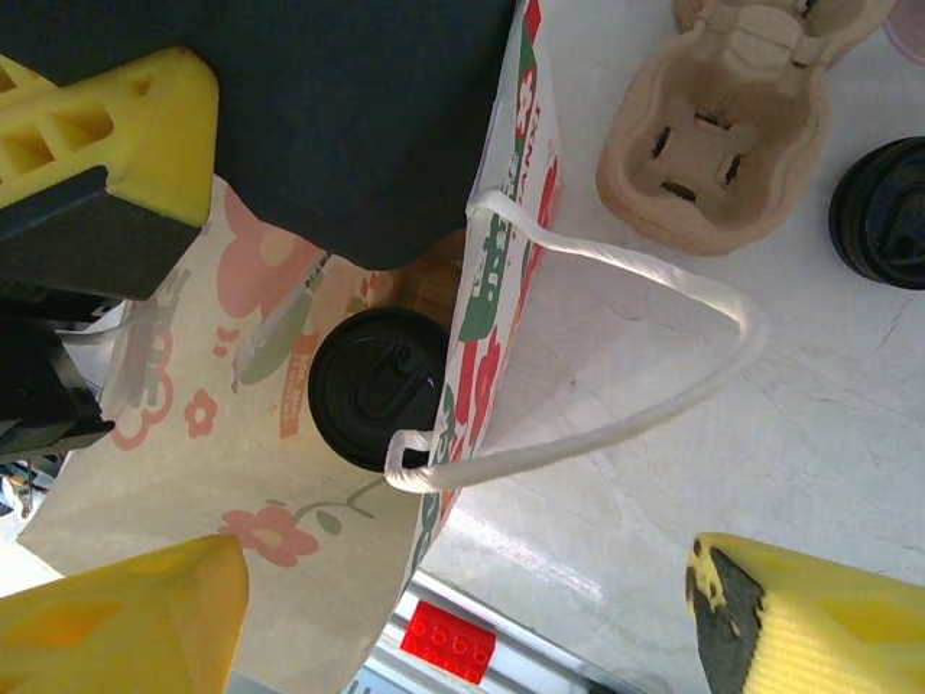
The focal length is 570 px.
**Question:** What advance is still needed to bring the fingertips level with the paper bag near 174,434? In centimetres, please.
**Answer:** about 12.7 cm

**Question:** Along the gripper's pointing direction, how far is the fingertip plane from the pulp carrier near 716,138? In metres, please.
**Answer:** about 0.297 m

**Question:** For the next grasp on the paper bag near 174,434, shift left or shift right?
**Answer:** left

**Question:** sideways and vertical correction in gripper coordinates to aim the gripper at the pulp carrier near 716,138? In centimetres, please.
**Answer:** right: 15.5 cm and up: 3.6 cm

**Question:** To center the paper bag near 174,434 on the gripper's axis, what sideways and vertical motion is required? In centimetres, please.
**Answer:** left: 12.0 cm and down: 6.4 cm

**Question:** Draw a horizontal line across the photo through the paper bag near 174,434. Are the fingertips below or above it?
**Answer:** below

